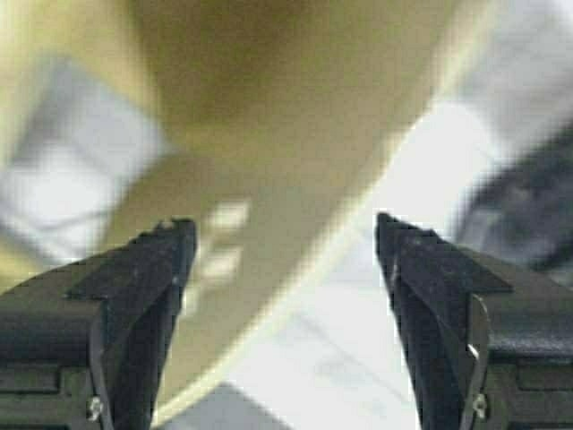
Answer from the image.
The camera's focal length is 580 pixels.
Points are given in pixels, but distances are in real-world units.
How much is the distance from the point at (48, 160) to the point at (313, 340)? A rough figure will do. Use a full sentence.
The distance of the point at (48, 160) from the point at (313, 340) is about 27 inches.
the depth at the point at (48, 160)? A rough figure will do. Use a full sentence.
From the viewpoint of this photo, the point at (48, 160) is 47 inches away.
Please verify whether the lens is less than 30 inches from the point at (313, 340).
Nope
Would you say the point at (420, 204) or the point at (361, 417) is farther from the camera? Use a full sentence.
Of the point at (420, 204) and the point at (361, 417), the one with the larger depth is the point at (361, 417).
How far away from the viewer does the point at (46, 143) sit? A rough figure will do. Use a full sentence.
Seen from the camera, the point at (46, 143) lies at a depth of 46 inches.
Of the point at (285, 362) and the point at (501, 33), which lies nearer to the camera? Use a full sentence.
Comparing the point at (285, 362) with the point at (501, 33), the nearer to the camera is the point at (501, 33).
